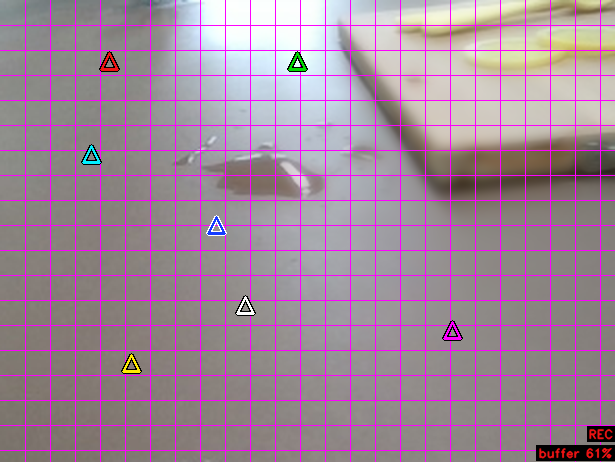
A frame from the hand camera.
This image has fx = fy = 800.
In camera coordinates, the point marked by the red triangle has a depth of 0.682 meters.
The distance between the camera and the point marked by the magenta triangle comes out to 0.257 meters.
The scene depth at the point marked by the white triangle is 0.283 meters.
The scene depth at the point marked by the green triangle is 0.613 meters.
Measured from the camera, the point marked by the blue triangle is 0.349 meters away.
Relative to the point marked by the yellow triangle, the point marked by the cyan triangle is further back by 0.203 meters.
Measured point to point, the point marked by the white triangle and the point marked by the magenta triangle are 0.073 meters apart.
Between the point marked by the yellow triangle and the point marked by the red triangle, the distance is 0.480 meters.
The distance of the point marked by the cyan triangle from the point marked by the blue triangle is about 0.143 meters.
